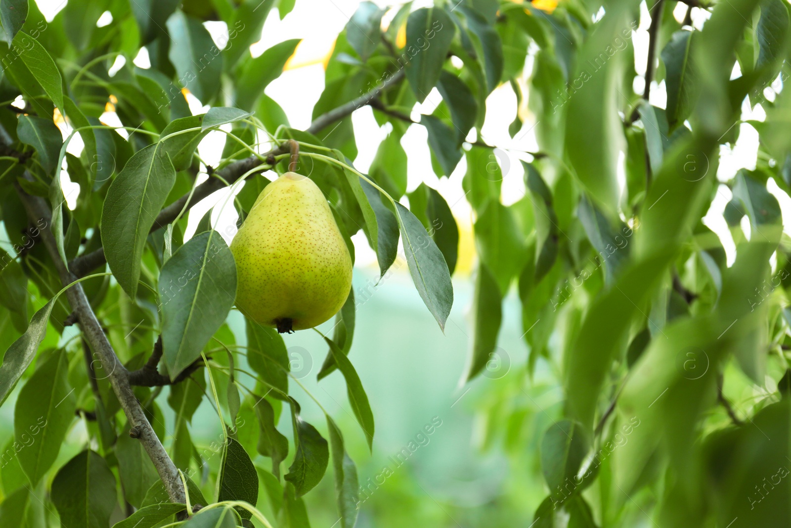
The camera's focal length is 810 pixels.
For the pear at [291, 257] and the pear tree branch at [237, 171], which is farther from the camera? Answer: The pear tree branch.
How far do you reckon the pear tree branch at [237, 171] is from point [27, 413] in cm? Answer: Approx. 22.2 cm.
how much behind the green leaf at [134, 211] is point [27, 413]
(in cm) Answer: Approx. 12.9 cm.
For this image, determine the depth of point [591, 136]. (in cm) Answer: Approx. 27.6 cm.
